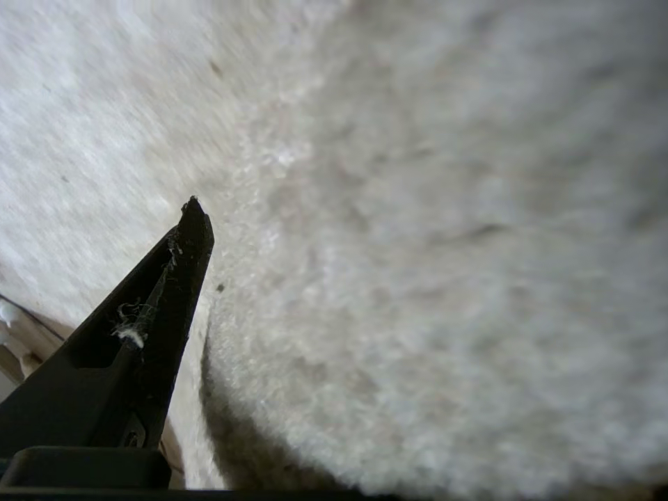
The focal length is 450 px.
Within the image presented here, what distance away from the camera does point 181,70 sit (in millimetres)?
188

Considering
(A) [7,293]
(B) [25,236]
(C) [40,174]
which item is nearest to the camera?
(C) [40,174]

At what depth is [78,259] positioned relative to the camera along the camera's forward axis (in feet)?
1.44

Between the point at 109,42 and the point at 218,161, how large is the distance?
0.230ft

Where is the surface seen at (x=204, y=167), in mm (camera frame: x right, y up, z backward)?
(-63, 41, -223)

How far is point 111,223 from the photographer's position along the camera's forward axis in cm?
33.4

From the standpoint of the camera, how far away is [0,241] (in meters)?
0.59

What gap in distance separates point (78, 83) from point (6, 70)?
7.9 centimetres

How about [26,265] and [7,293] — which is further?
[7,293]

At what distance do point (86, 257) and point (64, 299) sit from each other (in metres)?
0.21

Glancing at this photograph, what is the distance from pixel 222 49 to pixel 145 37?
1.70 inches

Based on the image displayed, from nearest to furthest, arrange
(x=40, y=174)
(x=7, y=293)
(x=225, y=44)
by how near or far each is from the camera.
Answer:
(x=225, y=44) < (x=40, y=174) < (x=7, y=293)

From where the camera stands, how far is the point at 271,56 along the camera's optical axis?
0.15 meters

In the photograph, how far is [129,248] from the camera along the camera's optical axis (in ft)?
1.13

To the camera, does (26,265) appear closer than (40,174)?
No

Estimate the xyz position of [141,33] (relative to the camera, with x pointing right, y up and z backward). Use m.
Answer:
(-0.079, 0.090, -0.188)

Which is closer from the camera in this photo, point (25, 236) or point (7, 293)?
point (25, 236)

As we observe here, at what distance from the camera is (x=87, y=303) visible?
1.727 ft

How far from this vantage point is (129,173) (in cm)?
27.1

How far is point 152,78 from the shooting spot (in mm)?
203

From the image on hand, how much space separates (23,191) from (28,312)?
57.6 cm

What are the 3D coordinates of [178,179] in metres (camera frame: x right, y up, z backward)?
(-0.083, 0.038, -0.243)

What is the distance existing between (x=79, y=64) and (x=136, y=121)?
0.129 feet
